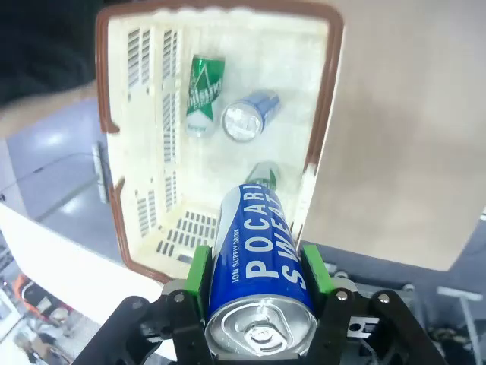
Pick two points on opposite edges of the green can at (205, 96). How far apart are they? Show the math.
Real size ≈ 4.4 cm
Edge pixels: (189, 95), (217, 97)
Size in the image = √((217 − 189)² + (97 − 95)²) = 28 px
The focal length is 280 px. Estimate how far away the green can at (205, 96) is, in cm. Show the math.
Depth = focal length × real size ÷ size in the image = 280 × 4.4 ÷ 28 = 44.0 cm
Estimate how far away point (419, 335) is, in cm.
7.0
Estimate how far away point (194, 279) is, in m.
0.112
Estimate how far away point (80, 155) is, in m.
1.836
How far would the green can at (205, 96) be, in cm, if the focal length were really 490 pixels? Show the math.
Depth = focal length × real size ÷ size in the image = 490 × 4.4 ÷ 28 = 77.0 cm
